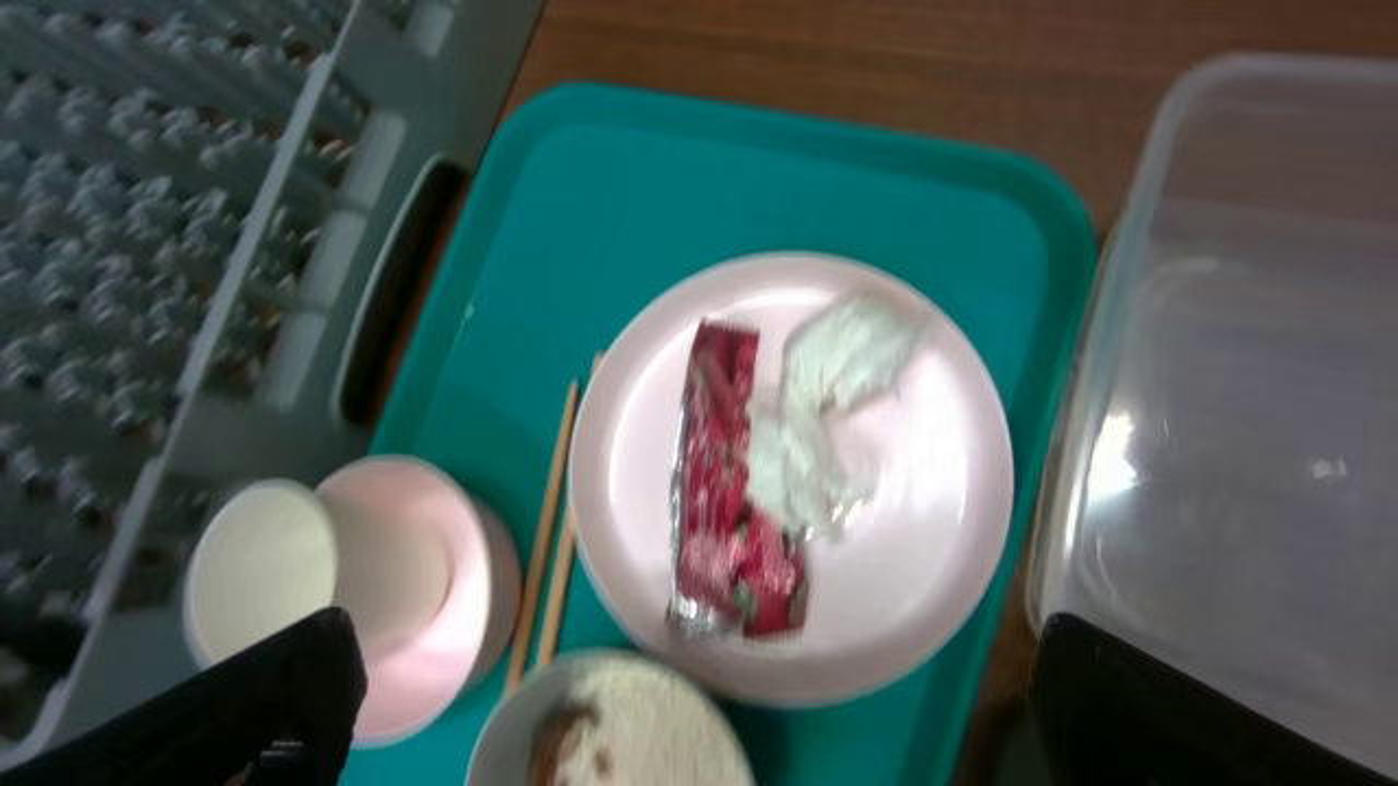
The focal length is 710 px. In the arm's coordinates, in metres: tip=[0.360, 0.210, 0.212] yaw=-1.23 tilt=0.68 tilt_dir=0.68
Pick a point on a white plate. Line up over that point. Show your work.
White plate: at (901, 579)
Spot straight below the gripper: (825, 576)
Offset right in the picture ≈ 0.031 m
Offset up in the picture ≈ 0.000 m
Picture right, in the arm's axes = (cos(yaw), sin(yaw)) = (cos(-1.23), sin(-1.23)) = (0.334, -0.942)
Picture up, in the arm's axes = (-sin(yaw), cos(yaw)) = (0.942, 0.334)
Move = offset right × picture right + offset up × picture up = 0.031 × (0.334, -0.942) + 0.000 × (0.942, 0.334) = (0.010, -0.029) m
New position = tip + move = (0.360, 0.210) + (0.010, -0.029) = (0.370, 0.181) m
Length of the move = √(0.010² + (-0.029)²) = 0.031 m
Lined up already (within 0.02 m)? 0.031 ≥ 0.02, so no
